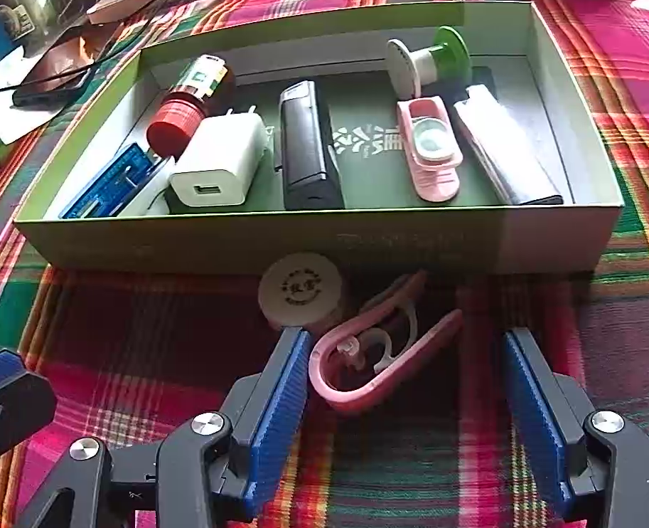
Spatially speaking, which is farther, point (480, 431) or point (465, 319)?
point (465, 319)

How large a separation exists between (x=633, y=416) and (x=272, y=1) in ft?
1.260

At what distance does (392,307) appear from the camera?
13.3 centimetres

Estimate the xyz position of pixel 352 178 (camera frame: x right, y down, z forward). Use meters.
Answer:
(0.011, -0.035, 0.179)

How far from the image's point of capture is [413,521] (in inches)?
4.09

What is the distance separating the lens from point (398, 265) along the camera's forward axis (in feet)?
0.458

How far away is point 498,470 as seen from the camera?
0.106m

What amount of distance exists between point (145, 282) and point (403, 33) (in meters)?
0.179

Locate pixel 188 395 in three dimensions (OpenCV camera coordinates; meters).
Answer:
(-0.048, 0.045, 0.141)

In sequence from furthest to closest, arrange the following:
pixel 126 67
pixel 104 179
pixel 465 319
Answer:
pixel 126 67, pixel 104 179, pixel 465 319

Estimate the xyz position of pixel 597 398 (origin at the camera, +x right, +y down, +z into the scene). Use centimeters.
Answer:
(7.9, 4.2, 10.8)

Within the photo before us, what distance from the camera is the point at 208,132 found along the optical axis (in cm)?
18.8

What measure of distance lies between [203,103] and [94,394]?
141 mm

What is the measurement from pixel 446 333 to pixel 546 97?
0.128m

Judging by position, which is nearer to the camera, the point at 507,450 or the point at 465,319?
the point at 507,450

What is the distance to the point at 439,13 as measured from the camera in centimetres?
19.8

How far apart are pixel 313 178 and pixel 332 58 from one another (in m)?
0.121

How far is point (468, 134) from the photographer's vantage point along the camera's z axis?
0.168 m

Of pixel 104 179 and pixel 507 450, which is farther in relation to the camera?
pixel 104 179

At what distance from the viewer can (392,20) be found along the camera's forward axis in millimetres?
206

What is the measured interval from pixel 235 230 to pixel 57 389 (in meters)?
0.108

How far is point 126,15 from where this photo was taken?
421mm

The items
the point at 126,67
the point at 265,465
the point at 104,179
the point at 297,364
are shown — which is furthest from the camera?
the point at 126,67
